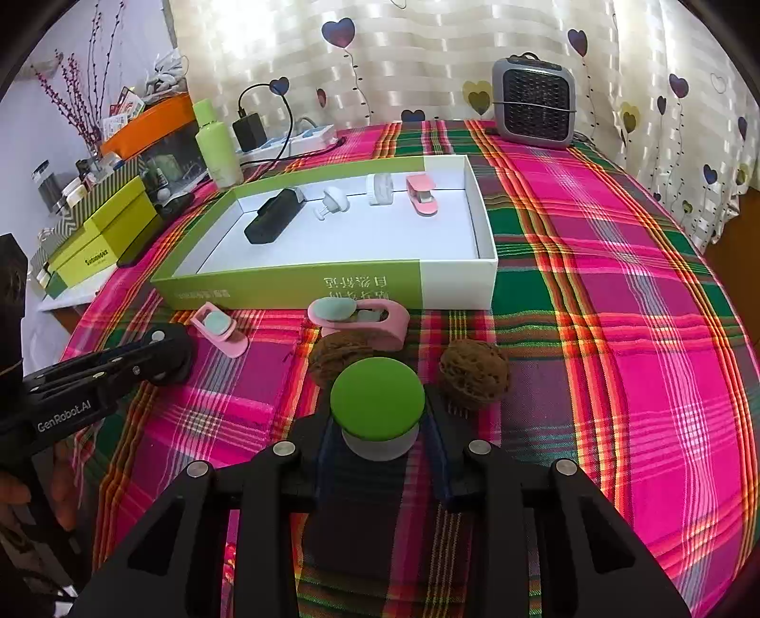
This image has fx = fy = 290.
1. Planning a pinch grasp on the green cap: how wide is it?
It's about 3.4 cm across.
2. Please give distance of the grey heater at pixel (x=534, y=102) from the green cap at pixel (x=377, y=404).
41.3 cm or so.
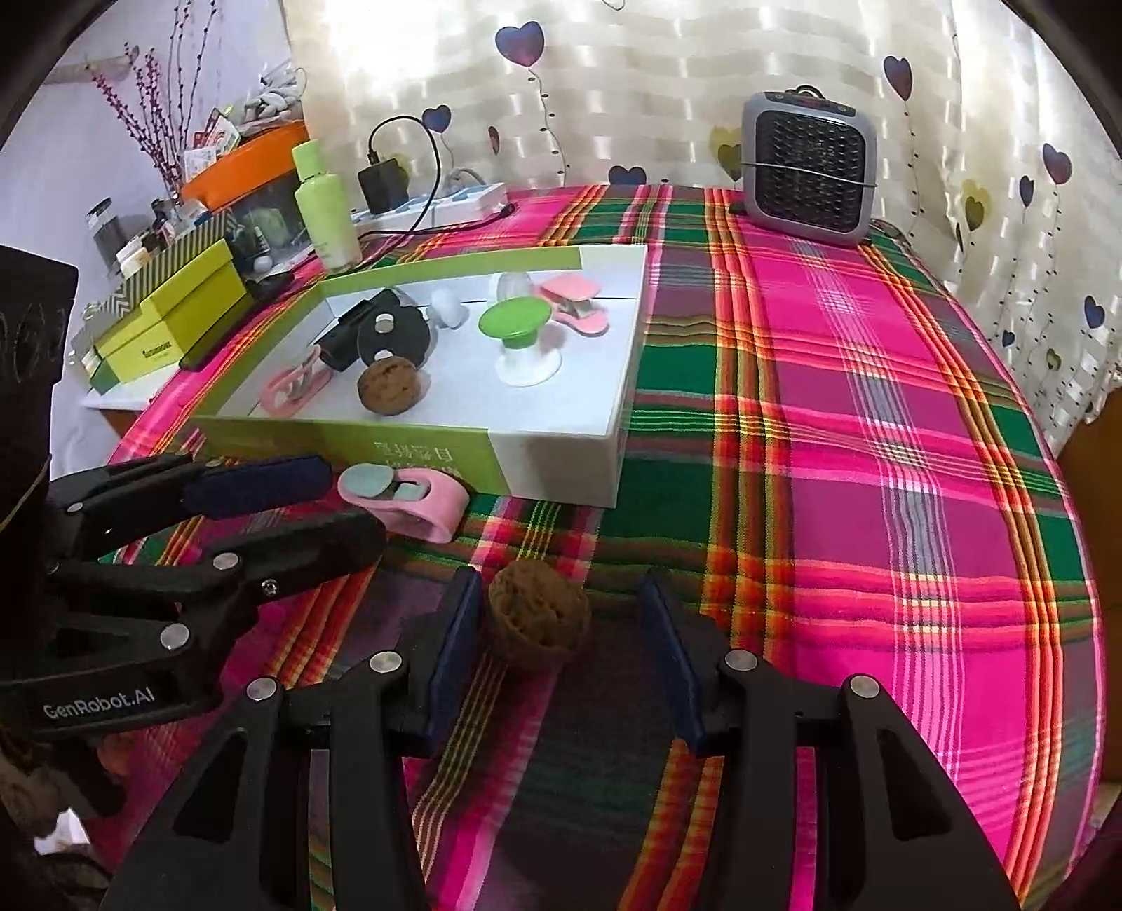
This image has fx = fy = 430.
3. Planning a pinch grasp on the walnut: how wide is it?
It's about 2.6 cm across.
